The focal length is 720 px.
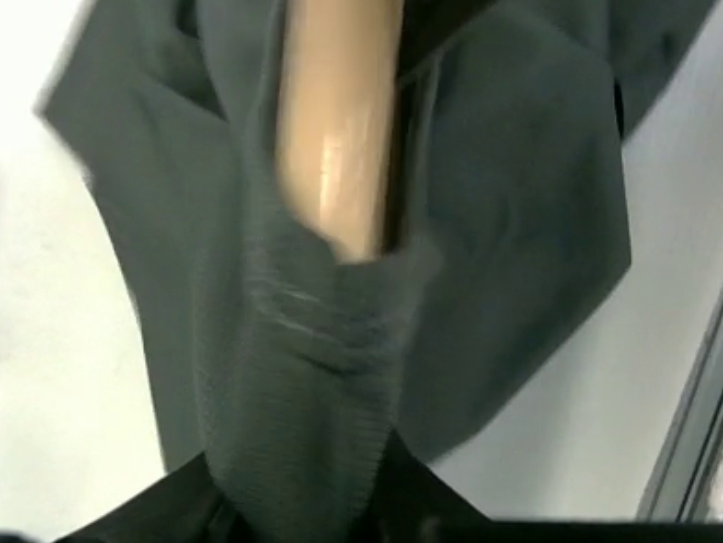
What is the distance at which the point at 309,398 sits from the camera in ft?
0.300

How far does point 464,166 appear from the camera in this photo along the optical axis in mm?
264

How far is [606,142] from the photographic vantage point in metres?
0.278

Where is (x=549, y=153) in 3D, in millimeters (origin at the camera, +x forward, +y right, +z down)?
(275, 70, -43)

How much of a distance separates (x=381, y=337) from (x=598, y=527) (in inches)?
2.42

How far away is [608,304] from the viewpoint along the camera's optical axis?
305 millimetres

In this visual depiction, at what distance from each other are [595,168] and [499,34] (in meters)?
0.064

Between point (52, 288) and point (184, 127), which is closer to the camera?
point (184, 127)

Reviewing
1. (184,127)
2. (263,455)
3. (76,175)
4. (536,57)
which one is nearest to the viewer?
(263,455)

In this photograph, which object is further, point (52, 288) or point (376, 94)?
point (52, 288)

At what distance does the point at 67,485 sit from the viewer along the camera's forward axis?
33.1cm

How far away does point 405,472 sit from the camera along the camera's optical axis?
0.322 ft

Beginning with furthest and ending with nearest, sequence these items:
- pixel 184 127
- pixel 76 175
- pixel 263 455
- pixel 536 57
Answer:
pixel 76 175, pixel 184 127, pixel 536 57, pixel 263 455

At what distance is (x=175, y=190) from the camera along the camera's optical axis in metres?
0.299

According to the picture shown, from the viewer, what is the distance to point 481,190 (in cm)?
27.0

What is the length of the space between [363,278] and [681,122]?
0.829ft

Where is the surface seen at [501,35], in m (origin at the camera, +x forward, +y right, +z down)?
(0.255, 0.048, -0.080)

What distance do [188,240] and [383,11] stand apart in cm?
21.6

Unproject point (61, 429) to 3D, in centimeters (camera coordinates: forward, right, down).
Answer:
(33.1, -14.2, 7.5)

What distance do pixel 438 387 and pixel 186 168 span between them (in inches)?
5.29

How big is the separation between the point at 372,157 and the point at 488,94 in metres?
0.178

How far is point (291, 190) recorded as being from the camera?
0.092 metres

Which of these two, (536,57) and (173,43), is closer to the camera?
(536,57)
